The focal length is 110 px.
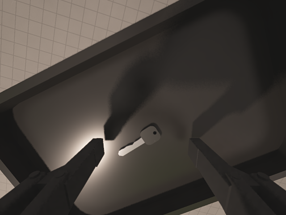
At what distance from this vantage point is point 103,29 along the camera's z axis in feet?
0.34

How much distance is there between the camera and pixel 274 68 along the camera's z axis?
107 mm

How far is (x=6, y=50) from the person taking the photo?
105mm

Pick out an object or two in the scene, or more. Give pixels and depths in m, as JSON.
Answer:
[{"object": "tray", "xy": [166, 87], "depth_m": 0.111}, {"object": "key", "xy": [144, 138], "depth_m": 0.118}]

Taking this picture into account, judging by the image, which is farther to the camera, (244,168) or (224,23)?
(244,168)

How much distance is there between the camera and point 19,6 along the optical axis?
0.10m

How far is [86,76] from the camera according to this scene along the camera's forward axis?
10.8 centimetres

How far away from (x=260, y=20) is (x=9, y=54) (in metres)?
0.25

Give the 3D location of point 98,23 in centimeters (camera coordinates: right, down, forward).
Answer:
(-4.3, -8.1, 10.1)

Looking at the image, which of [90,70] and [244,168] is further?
[244,168]

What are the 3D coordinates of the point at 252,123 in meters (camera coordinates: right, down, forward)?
(0.124, 0.019, 0.119)

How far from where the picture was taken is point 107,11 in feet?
0.33

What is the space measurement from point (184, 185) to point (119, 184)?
3.26 inches

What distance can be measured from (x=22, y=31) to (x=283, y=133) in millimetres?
299

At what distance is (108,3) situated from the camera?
3.87 inches

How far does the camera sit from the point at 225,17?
99 mm

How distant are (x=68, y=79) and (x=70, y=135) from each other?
0.204 feet
